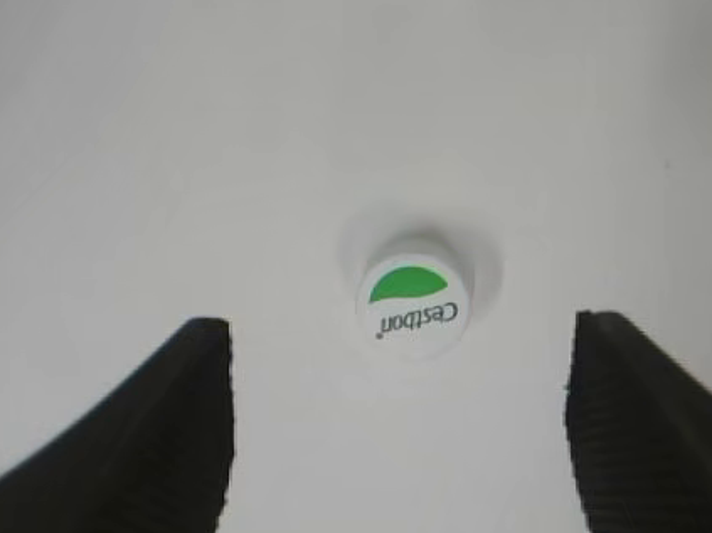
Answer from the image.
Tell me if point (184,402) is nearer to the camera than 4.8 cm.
no
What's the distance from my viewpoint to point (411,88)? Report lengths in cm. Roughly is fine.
~21 cm
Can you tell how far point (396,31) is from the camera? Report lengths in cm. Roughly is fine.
~20 cm
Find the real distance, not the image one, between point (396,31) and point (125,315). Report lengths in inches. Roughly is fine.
~4 in
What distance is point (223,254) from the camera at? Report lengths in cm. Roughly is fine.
~23 cm
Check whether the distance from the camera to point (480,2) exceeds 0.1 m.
yes
